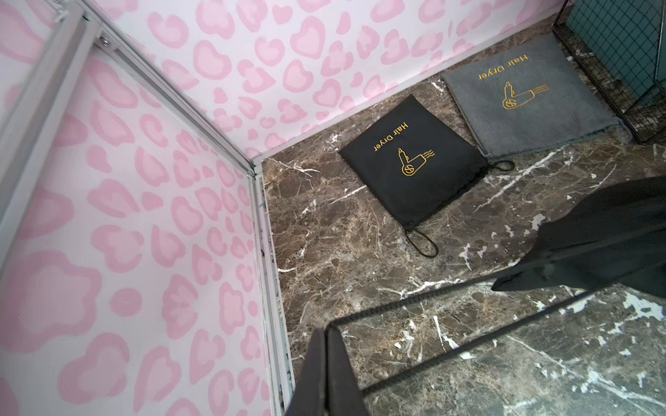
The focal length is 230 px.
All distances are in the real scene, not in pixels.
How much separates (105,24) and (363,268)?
56.8 cm

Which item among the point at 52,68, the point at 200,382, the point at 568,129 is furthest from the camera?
the point at 568,129

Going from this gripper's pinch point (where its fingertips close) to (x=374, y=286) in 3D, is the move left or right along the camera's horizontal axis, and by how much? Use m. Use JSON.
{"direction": "right", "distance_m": 0.092}

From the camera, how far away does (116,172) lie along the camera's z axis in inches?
13.21

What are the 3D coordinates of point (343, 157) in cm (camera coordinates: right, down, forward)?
(4.4, -11.0, 55.7)

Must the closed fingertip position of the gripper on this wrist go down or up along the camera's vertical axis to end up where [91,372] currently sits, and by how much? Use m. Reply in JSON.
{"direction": "down", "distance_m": 0.110}

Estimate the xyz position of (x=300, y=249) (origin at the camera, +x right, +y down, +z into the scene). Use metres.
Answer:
(-0.054, 0.086, 0.514)

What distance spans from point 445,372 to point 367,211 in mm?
283

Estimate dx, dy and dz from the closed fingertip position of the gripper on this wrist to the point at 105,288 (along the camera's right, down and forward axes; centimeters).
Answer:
(-26.0, 4.1, 18.1)

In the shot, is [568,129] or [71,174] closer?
[71,174]

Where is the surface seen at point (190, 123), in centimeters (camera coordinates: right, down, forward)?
(-29.8, -17.5, 51.8)

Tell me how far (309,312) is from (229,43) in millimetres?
510

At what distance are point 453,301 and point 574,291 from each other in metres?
0.16

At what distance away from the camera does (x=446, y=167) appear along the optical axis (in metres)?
0.46

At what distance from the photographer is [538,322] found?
13.47 inches

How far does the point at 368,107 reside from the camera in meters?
0.60

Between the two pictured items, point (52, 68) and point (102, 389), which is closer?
point (102, 389)

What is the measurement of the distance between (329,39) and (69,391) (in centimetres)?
61.3

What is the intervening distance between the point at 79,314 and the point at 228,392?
247 mm

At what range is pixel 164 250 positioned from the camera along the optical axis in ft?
1.20

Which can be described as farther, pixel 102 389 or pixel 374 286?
pixel 374 286

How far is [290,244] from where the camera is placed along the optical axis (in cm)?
52.6

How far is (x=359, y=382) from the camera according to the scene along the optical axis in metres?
0.40

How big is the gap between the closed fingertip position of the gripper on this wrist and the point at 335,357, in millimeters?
20

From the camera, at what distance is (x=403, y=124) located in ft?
1.72

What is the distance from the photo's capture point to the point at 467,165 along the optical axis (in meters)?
0.44

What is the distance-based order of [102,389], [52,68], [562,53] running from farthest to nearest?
[562,53]
[52,68]
[102,389]
